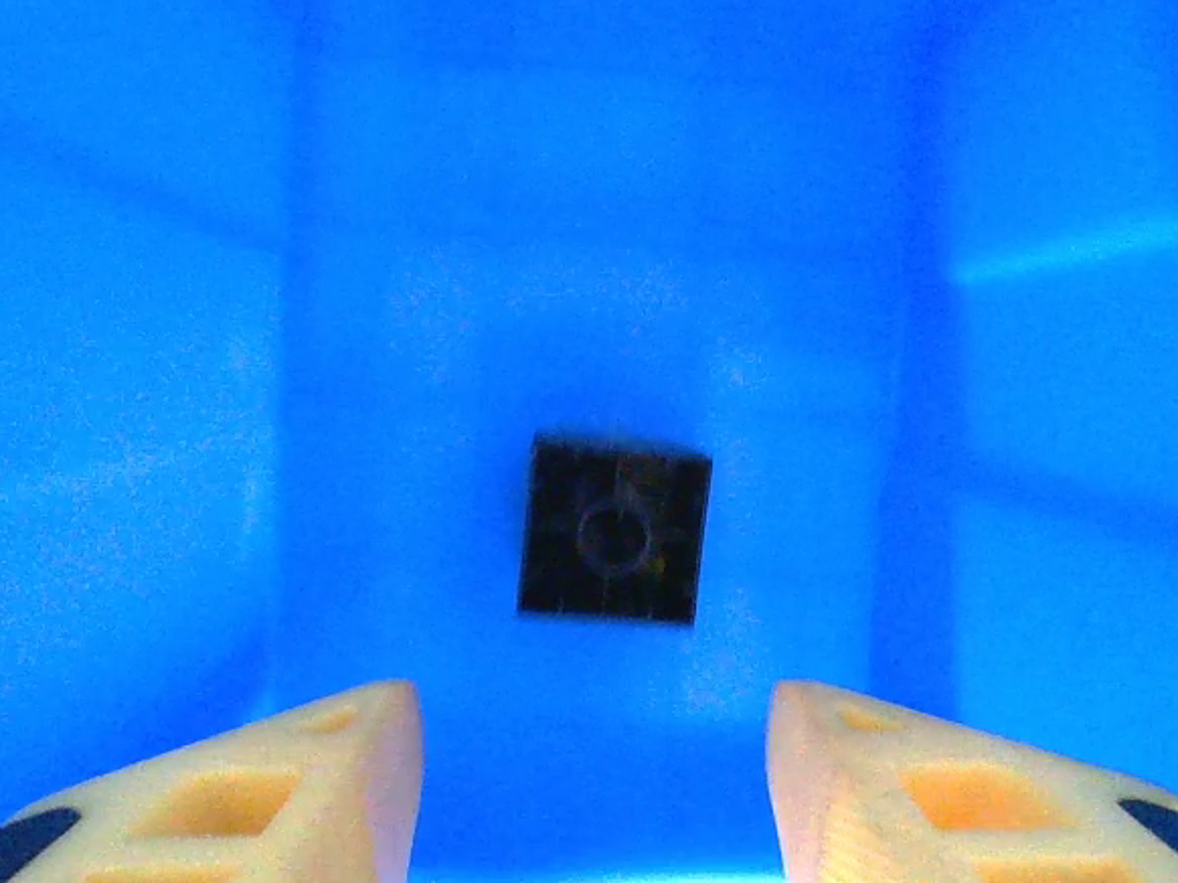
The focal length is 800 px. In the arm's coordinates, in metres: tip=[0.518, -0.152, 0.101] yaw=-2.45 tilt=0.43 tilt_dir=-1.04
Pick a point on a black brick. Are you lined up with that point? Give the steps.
Black brick: at (614, 529)
Going straight down, the gripper lands at: (572, 614)
Offset right in the image: about 0.008 m
Offset up in the image: about 0.016 m
Image right, in the arm's axes = (cos(yaw), sin(yaw)) = (cos(-2.45), sin(-2.45)) = (-0.770, -0.638)
Image up, in the arm's axes = (-sin(yaw), cos(yaw)) = (0.638, -0.770)
Move = offset right * image right + offset up * image up = 0.008 * (-0.770, -0.638) + 0.016 * (0.638, -0.770) = (0.004, -0.017) m
Target = tip + move = (0.518, -0.152) + (0.004, -0.017) = (0.522, -0.169) m
Distance to move = sqrt(0.004^2 + (-0.017)^2) = 0.017 m
Lined up (within 0.02 m)? 0.017 < 0.02, so yes
